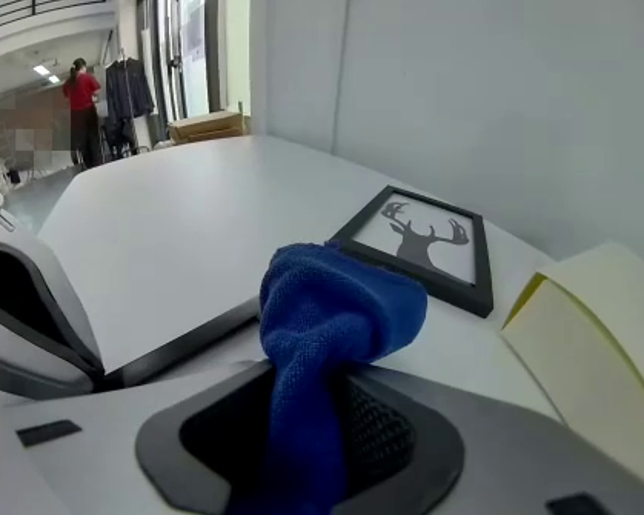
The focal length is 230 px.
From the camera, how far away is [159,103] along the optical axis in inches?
85.79

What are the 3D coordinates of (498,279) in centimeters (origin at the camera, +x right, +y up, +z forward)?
(18.7, -2.5, 21.7)

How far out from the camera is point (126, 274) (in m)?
0.170

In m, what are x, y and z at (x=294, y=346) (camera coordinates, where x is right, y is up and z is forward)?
(-0.011, -0.036, 0.091)

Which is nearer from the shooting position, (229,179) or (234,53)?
(229,179)

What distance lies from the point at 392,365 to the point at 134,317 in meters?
0.183

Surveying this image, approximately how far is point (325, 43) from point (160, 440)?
0.731 m

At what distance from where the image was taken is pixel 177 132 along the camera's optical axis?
66.1 centimetres

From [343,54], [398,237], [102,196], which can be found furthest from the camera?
[343,54]

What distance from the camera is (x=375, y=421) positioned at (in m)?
0.070

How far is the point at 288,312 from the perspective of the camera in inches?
4.14

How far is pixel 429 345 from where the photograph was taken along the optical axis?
15.2 cm

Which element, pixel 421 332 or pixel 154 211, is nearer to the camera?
pixel 421 332

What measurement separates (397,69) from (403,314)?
1.719 ft

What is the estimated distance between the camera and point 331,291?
0.105 metres

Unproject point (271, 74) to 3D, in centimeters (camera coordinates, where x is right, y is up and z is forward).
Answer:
(-15.7, 59.7, 62.0)

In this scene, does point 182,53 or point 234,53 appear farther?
point 182,53

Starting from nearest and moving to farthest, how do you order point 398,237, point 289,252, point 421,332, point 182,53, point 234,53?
point 289,252
point 421,332
point 398,237
point 234,53
point 182,53

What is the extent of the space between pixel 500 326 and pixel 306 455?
0.578ft

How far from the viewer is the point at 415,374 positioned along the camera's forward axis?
0.135 m

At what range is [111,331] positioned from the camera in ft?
0.411

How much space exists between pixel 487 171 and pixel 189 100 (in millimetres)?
2363
